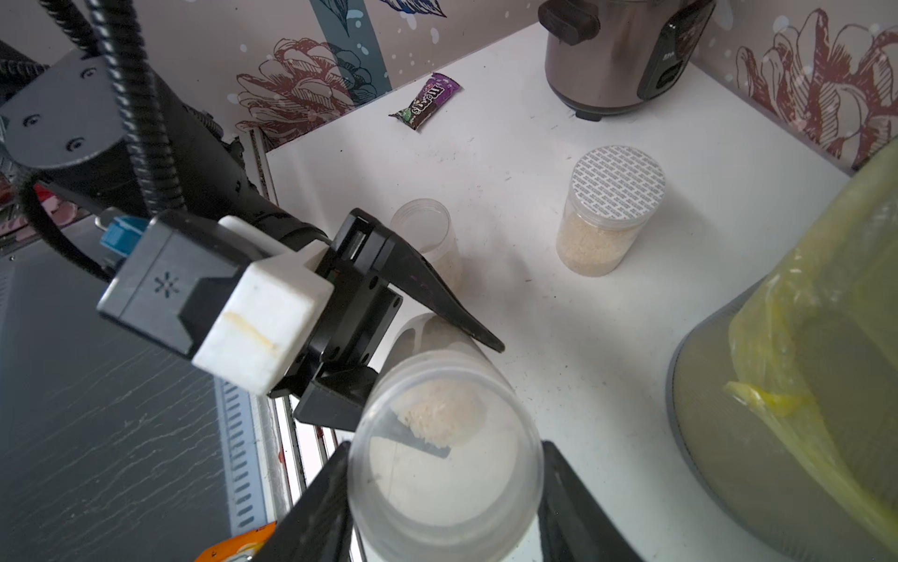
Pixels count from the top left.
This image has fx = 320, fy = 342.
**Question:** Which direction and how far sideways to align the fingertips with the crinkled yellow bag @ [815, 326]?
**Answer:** 187 mm right

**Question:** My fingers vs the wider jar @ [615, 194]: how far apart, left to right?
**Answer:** 157 mm right

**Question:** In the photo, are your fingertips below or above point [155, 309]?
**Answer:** Below

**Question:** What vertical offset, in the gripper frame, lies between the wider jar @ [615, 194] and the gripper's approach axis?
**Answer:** 21 mm up

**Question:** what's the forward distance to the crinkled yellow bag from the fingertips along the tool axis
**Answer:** Approx. 72 mm

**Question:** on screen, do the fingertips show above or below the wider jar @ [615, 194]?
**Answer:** Below

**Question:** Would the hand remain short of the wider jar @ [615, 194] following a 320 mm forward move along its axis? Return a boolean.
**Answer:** False

